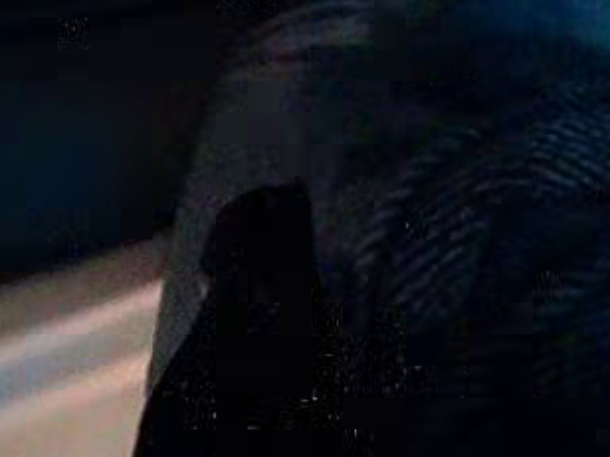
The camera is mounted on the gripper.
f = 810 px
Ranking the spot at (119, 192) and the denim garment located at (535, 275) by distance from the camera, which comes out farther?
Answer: spot at (119, 192)
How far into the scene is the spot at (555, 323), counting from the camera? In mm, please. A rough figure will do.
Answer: 56
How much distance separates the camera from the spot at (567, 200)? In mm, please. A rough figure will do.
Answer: 59
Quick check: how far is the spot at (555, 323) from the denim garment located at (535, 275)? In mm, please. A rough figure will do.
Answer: 3
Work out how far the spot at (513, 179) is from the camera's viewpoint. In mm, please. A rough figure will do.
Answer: 60
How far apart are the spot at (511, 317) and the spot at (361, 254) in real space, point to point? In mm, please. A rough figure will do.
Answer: 13
